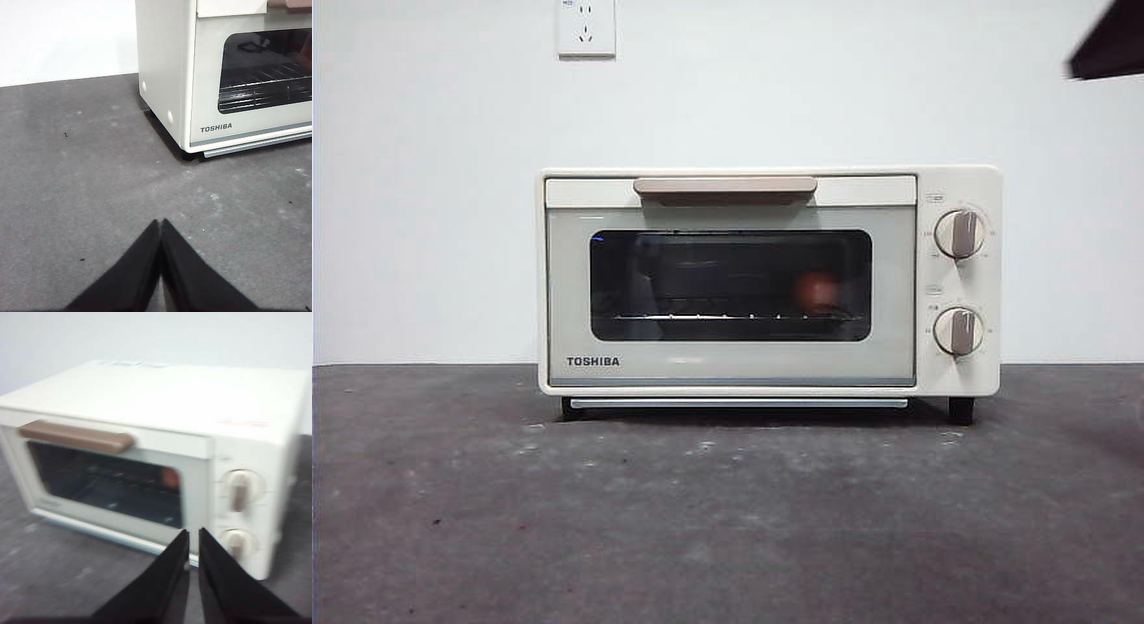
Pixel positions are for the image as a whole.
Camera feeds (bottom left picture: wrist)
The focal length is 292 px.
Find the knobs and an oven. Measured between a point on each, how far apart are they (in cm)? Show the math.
Knobs: at (240, 489), depth ≈ 25.4 cm
Oven: at (154, 441), depth ≈ 28.8 cm
Offset in the image plane ≈ 9.1 cm
Depth offset = 28.8 - 25.4 = 3.4 cm
Distance = sqrt(offset in the image plane^2 + depth offset^2) = sqrt(9.1^2 + 3.4^2) = 9.7 cm
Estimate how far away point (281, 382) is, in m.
0.362
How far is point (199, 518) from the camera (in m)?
0.321
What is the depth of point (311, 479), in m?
0.531
